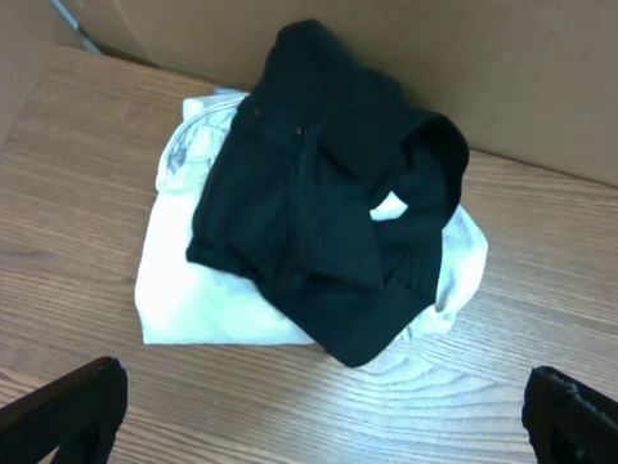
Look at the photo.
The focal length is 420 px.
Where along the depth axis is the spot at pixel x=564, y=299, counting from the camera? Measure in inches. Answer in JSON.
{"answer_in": 17.4}

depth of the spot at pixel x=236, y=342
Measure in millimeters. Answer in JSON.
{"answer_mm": 388}

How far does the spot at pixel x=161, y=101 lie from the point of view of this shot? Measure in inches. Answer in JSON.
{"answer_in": 20.7}

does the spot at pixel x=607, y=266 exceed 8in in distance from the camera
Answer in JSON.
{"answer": true}

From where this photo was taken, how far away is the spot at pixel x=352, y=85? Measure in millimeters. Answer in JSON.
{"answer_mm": 348}

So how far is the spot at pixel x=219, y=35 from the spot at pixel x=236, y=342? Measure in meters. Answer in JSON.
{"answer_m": 0.312}

